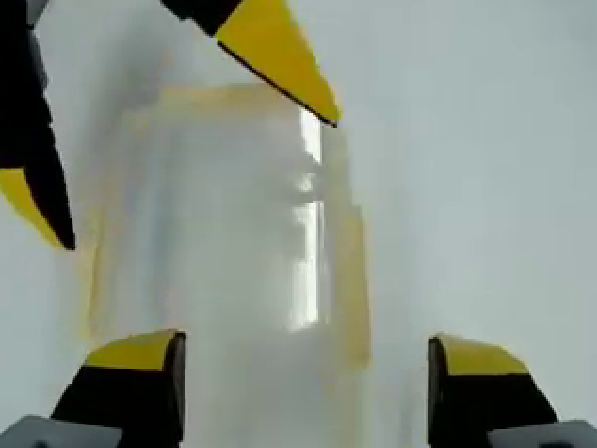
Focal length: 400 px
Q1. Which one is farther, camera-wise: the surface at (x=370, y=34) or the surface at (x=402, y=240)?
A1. The surface at (x=370, y=34)

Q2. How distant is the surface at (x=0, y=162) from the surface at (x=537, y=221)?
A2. 288 millimetres

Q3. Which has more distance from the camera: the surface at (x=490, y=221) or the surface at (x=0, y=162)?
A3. The surface at (x=490, y=221)

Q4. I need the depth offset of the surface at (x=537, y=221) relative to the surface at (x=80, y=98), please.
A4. -51 millimetres

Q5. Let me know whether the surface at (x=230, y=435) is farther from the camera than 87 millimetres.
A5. Yes

